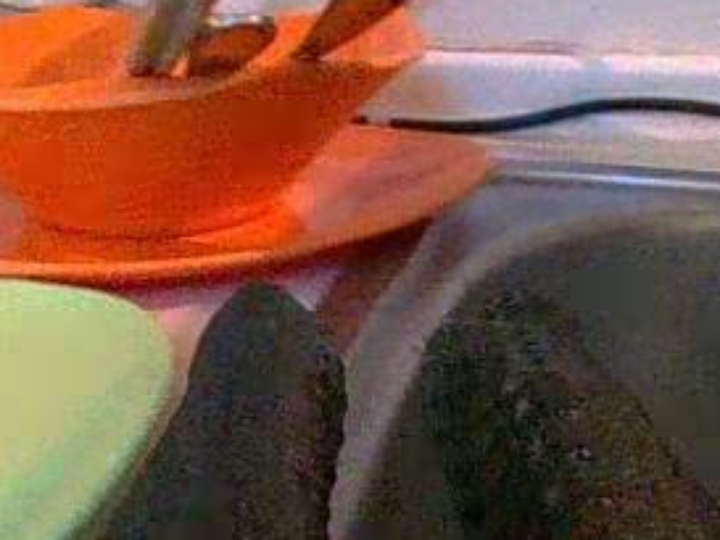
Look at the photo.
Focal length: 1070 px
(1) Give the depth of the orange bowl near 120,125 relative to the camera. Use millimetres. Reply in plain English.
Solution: From where the picture was taken, the orange bowl near 120,125 is about 292 mm away.
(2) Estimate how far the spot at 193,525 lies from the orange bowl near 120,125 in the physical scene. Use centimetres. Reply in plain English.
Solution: The vector from the orange bowl near 120,125 to the spot at 193,525 has a length of 23.9 cm.
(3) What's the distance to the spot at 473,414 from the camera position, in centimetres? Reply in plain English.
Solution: The spot at 473,414 has a depth from the camera of 8.8 cm.
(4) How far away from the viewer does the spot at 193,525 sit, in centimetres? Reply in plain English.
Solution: Looking through the camera, the spot at 193,525 is about 6.7 cm away.
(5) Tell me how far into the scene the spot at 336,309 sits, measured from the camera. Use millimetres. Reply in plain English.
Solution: From the lens, the spot at 336,309 is about 303 mm away.
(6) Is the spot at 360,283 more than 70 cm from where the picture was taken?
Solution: No
